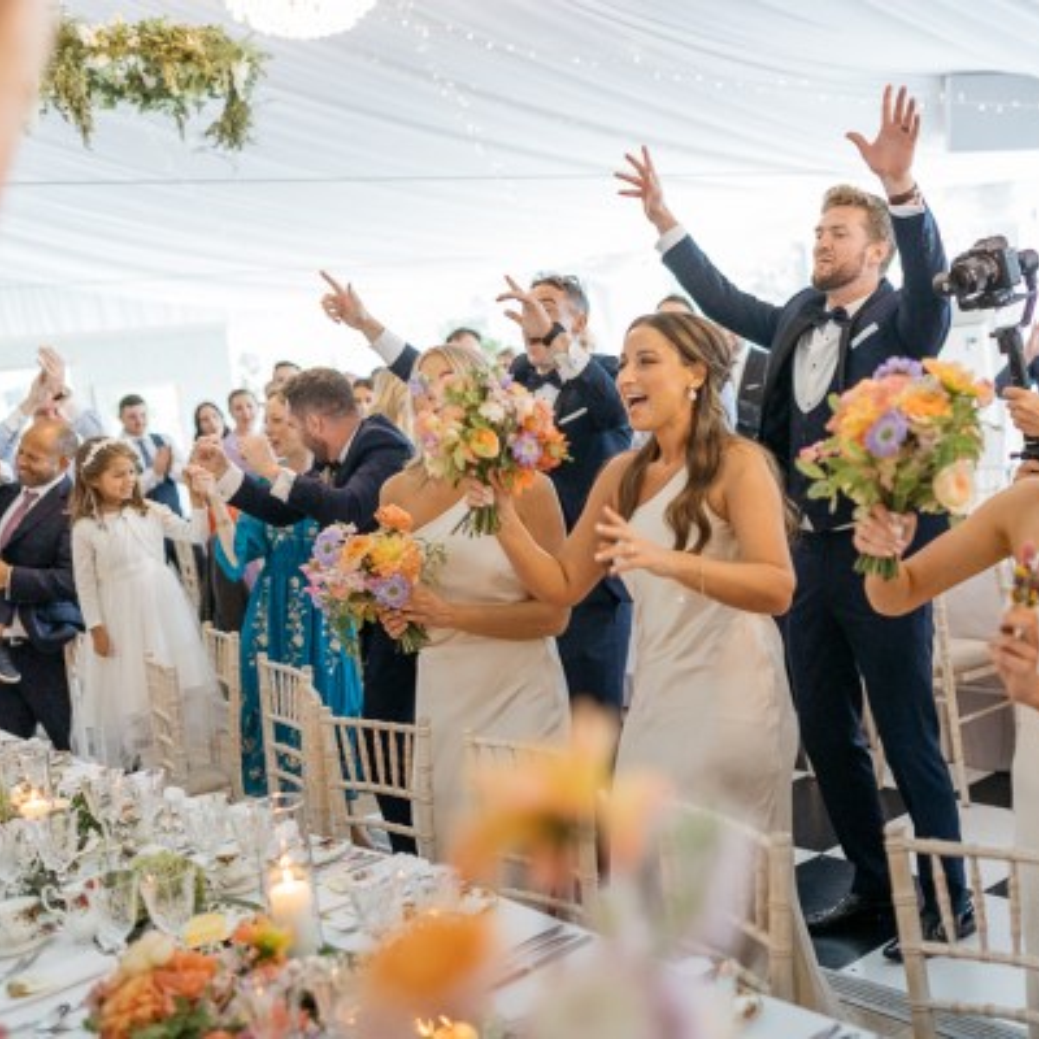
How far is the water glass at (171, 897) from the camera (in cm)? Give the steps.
Endpoints: (176, 861), (176, 936)
Physical size ≈ 10.4 cm
Size in pixels = 936 − 861 = 75 px
Focal length ≈ 1380 px
Depth = focal length × physical size / size in pixels = 1380 × 10.4 / 75 = 191.4 cm
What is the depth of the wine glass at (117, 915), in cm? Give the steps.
Endpoints: (109, 870), (122, 949)
Physical size ≈ 11.2 cm
Size in pixels = √((122 − 109)² + (949 − 870)²) = 80 px
Depth = focal length × physical size / size in pixels = 1380 × 11.2 / 80 = 193.2 cm
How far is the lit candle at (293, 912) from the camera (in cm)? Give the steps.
Endpoints: (282, 857), (302, 955)
Physical size ≈ 12.8 cm
Size in pixels = √((302 − 282)² + (955 − 857)²) = 100 px
Depth = focal length × physical size / size in pixels = 1380 × 12.8 / 100 = 176.6 cm
